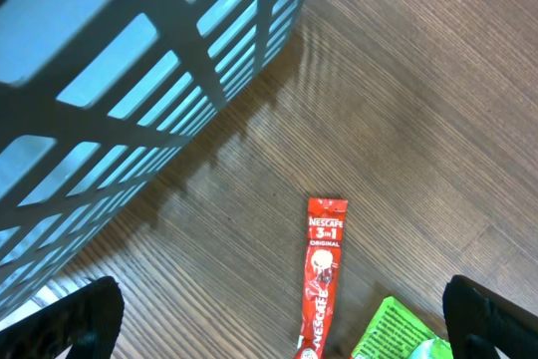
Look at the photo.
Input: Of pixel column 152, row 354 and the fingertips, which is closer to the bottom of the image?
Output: pixel column 152, row 354
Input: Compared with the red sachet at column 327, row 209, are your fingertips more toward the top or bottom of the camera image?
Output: bottom
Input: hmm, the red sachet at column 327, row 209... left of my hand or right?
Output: right
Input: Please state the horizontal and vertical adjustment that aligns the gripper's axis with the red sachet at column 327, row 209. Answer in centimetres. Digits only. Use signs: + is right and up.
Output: (3.7, -7.7)
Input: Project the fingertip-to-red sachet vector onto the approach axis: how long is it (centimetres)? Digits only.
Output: 17.4
